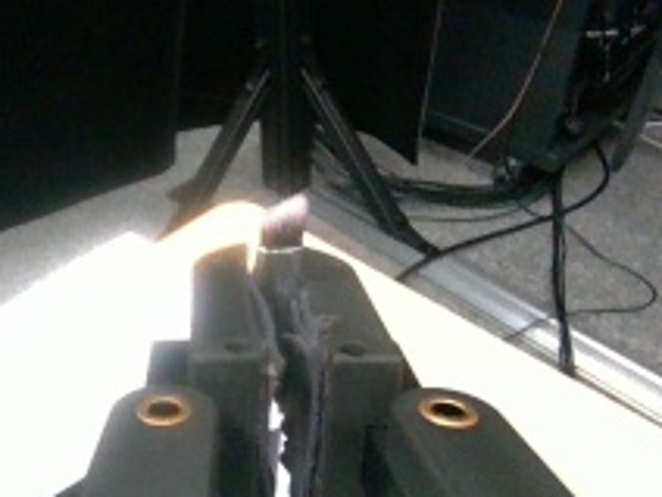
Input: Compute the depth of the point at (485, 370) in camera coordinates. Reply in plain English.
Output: Seen from the camera, the point at (485, 370) lies at a depth of 0.39 m.
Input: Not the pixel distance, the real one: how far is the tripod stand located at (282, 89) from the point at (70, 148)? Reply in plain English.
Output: A straight line from the tripod stand located at (282, 89) to the point at (70, 148) would be 0.43 m long.
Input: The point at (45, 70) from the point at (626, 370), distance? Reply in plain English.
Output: In the real scene, the point at (45, 70) and the point at (626, 370) are separated by 1.08 m, point to point.
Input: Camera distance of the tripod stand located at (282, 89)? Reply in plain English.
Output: Relative to the camera, the tripod stand located at (282, 89) sits at a depth of 1.34 m.
